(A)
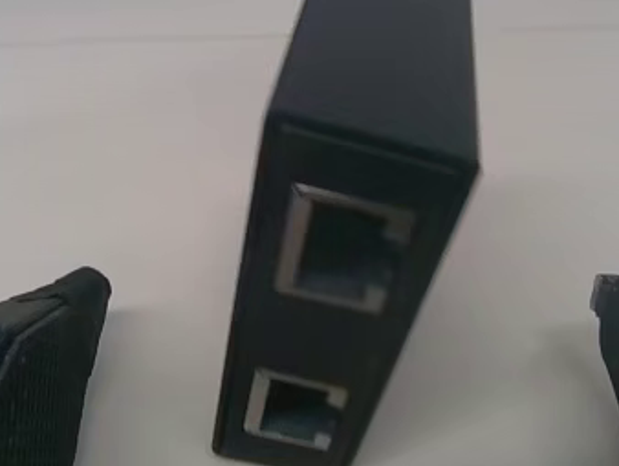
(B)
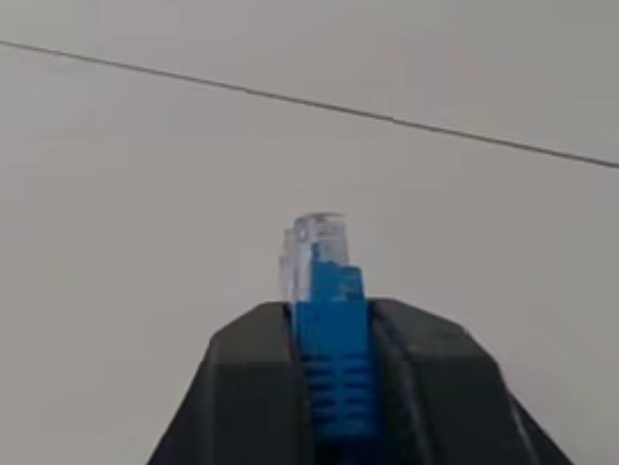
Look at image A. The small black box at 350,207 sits 3 inches from the camera.
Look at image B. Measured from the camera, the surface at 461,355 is 3 inches away.
